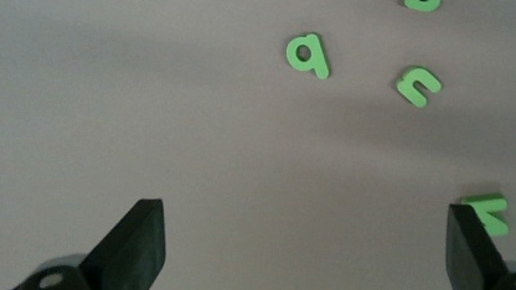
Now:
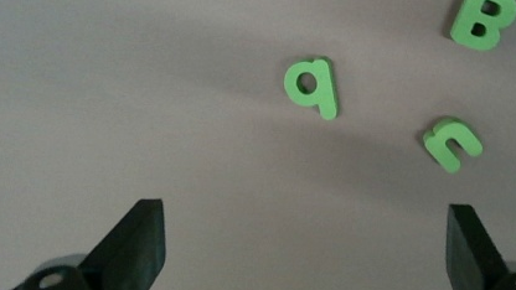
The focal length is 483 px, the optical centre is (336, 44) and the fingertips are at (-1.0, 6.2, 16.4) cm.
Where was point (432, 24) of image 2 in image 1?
out of view
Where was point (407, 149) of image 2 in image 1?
[385, 94]
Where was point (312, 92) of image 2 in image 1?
[308, 59]
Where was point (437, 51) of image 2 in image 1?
[396, 16]
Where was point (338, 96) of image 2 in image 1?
[328, 60]
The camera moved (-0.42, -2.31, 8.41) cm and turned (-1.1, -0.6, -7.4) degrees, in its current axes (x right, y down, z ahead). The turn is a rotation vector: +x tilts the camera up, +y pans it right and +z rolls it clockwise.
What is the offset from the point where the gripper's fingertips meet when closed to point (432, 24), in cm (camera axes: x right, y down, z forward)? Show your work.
Same point in image 1: out of view, so can't triangulate
Depth ≈ 24.2 cm
Right of the camera = (x − centre x) × depth ÷ focal length = (432 − 336) × 24.2 ÷ 483 = 4.8 cm
Down from the camera = (y − centre y) × depth ÷ focal length = (24 − 44) × 24.2 ÷ 483 = -1.0 cm
From the fingertips = (right, down, depth) − fingertips = (4.8, -1.0, 24.2) − (-1.0, 6.2, 16.4) = (5.8, -7.2, 7.8) cm
Between the fingers? no
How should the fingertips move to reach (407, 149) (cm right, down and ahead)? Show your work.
Same point in image 1: (385, 94)
Lens distortion: small
Corrected for the turn = (385, 94) rotated by (1.1, 0.6, 7.4) degrees = (384, 91)
Disparity in y = 91 − 149 = -58 px
Pixels from centre = 91 − 44 = 47 px
Depth = (focal length × move down − pixels from centre × move ahead) ÷ disparity = (483 × (-2.31) − 47 × 8.41) ÷ (-58) = (-1115.73 − 395.27) ÷ (-58) = -1511 ÷ (-58) = 26.1 cm
Right of the camera = (x − centre x) × depth ÷ focal length = (407 − 336) × 26.1 ÷ 483 = 3.8 cm
Down from the camera = (y − centre y) × depth ÷ focal length = (149 − 44) × 26.1 ÷ 483 = 5.7 cm
From the fingertips = (right, down, depth) − fingertips = (3.8, 5.7, 26.1) − (-1.0, 6.2, 16.4) = (4.8, -0.5, 9.7) cm
Between the fingers? no
